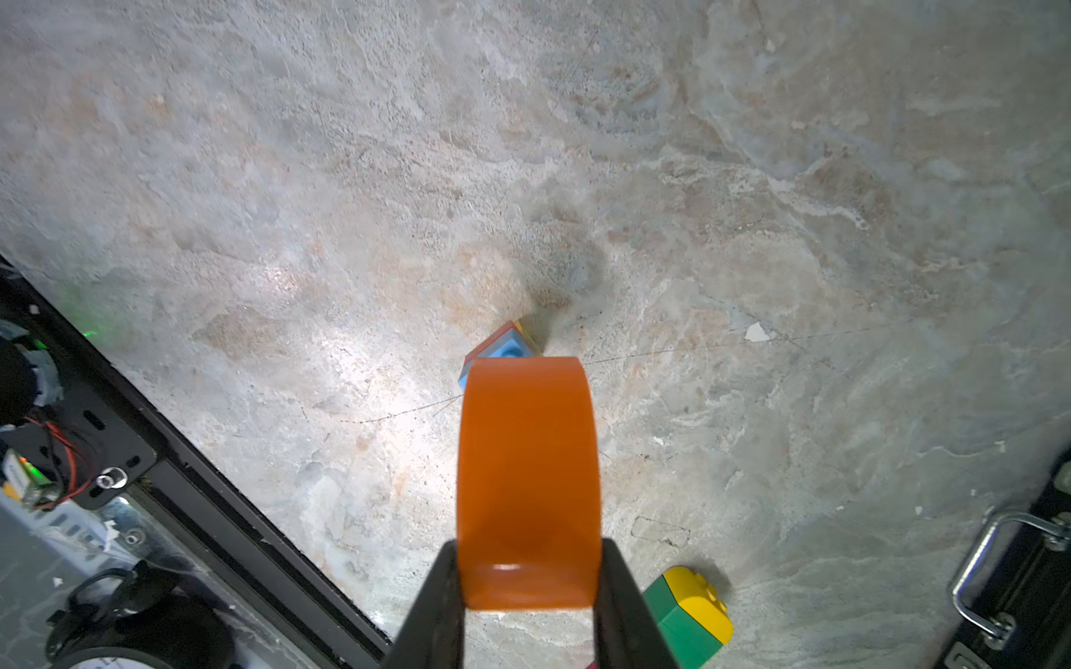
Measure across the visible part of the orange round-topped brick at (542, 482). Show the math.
Physical span ≈ 3.0 cm
Endpoints: (458, 484), (598, 482)
Span in pixels = √((598 - 458)² + (484 - 482)²) = 140 px
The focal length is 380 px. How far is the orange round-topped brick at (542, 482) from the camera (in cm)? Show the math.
Depth = focal length · physical span / span in pixels = 380 · 3.0 / 140 = 8.1 cm
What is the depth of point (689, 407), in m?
0.31
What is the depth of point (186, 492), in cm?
28.3
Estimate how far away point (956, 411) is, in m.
0.34
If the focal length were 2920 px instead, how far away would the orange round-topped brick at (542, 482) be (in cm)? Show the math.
Depth = focal length · physical span / span in pixels = 2920 · 3.0 / 140 = 62.6 cm
